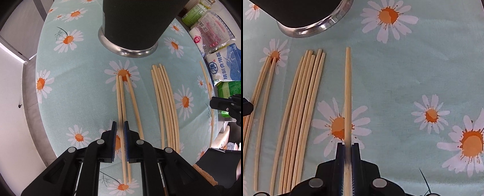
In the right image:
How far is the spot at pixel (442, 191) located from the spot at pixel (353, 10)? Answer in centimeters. 22.2
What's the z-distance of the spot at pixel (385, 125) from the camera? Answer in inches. 6.6
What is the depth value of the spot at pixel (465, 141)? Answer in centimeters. 14.8
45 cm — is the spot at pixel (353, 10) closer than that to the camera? Yes
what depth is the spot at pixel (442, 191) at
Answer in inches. 5.7
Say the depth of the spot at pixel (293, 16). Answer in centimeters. 17.0
